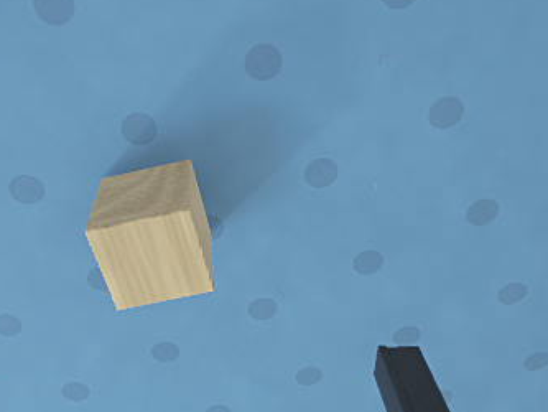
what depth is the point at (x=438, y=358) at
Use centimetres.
~30.5 centimetres

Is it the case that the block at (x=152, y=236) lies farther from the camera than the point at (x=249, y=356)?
Nope

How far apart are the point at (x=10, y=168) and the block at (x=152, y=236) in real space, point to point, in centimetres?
~7.5 centimetres

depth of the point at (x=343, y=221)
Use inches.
~9.6 inches

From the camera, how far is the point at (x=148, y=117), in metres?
~0.201 metres

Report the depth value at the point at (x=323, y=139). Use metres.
~0.219 metres

